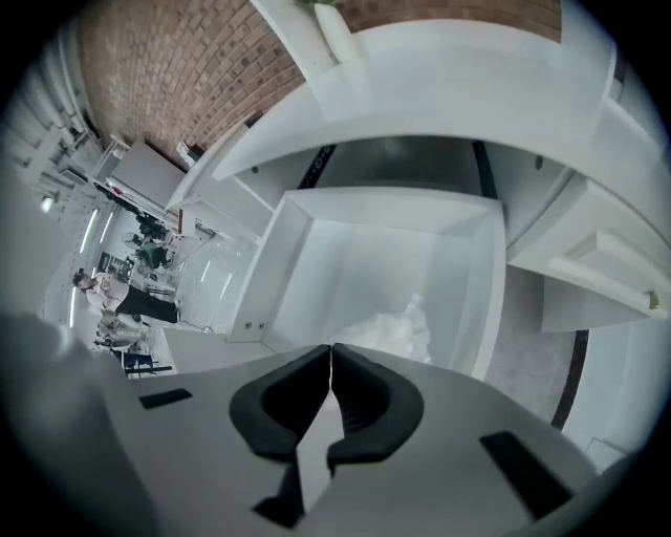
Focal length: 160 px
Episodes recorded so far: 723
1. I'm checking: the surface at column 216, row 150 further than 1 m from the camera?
No.
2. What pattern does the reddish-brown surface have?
A brick pattern
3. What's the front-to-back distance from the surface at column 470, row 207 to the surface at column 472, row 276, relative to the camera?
0.032 m.
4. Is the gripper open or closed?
Closed, or nearly so
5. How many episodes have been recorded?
So far, 723 episodes have been recorded.
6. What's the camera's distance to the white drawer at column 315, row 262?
0.294 m.
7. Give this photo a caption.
A black-fingered gripper faces an open white drawer with a crumpled white item inside.
